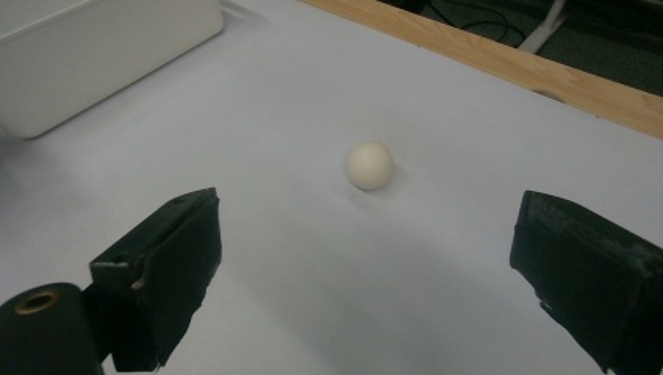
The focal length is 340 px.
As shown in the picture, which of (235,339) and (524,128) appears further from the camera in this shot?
(524,128)

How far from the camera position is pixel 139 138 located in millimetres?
337

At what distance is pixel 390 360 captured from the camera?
0.709 ft

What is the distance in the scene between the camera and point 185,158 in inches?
12.55

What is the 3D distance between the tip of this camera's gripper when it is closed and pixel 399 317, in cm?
14.8

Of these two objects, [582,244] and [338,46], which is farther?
[338,46]

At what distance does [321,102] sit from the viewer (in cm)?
35.6

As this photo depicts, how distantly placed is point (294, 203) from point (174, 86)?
21.6cm

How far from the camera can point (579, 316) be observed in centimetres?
7.1

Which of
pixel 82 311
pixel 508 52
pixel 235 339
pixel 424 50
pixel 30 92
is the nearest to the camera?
pixel 82 311

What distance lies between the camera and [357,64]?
39.0 centimetres

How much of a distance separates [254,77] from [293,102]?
2.56 inches

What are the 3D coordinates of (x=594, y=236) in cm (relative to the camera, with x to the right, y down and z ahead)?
(5.3, 1.0, 6.7)

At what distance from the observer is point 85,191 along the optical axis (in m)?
0.302

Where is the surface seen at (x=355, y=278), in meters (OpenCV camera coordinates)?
(0.019, 0.066, 0.247)

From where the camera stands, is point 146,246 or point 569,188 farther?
point 569,188

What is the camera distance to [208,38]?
0.426 metres

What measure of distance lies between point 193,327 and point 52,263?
133 millimetres

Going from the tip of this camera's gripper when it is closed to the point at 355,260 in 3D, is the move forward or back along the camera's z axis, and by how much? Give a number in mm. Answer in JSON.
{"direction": "forward", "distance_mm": 143}

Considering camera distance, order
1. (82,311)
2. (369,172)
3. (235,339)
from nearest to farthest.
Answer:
1. (82,311)
2. (235,339)
3. (369,172)

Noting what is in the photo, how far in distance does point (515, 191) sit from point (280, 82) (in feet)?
0.854

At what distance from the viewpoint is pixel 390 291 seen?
0.790 ft

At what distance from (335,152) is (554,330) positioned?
0.699 ft

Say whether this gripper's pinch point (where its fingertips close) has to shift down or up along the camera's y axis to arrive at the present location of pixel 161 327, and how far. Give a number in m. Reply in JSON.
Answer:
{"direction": "down", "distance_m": 0.019}

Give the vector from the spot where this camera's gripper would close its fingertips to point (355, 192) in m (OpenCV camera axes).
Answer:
(0.013, -0.004, 0.177)

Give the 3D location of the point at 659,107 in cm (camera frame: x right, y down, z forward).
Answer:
(34.5, -8.5, 35.4)

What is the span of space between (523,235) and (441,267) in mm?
173
